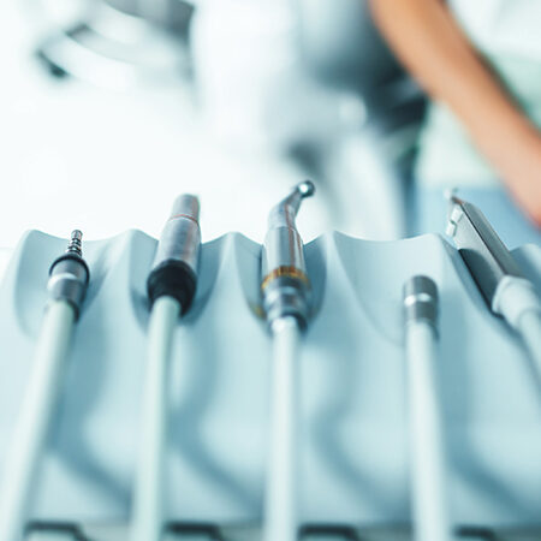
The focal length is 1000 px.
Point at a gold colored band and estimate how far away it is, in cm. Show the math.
Pixel: (284, 273)
Edge pixels: (263, 278), (304, 274)
Size in pixels = √((304 − 263)² + (278 − 274)²) = 41 px
Real size ≈ 2.1 cm
Depth = focal length × real size / size in pixels = 1000 × 2.1 / 41 = 51.2 cm
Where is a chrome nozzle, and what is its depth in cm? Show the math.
Pixel: (177, 255)
Edge pixels: (170, 296), (189, 195)
Size in pixels = √((189 − 170)² + (296 − 195)²) = 103 px
Real size ≈ 5.3 cm
Depth = focal length × real size / size in pixels = 1000 × 5.3 / 103 = 51.5 cm
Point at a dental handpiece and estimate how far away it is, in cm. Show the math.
Pixel: (286, 262)
Edge pixels: (284, 316), (297, 184)
Size in pixels = √((297 − 284)² + (316 − 184)²) = 133 px
Real size ≈ 6.9 cm
Depth = focal length × real size / size in pixels = 1000 × 6.9 / 133 = 51.9 cm
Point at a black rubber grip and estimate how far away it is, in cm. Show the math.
Pixel: (172, 283)
Edge pixels: (150, 274), (194, 291)
Size in pixels = √((194 − 150)² + (291 − 274)²) = 47 px
Real size ≈ 2.4 cm
Depth = focal length × real size / size in pixels = 1000 × 2.4 / 47 = 51.1 cm
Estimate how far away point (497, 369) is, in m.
0.499
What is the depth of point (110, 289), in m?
0.531
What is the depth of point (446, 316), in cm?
52.5
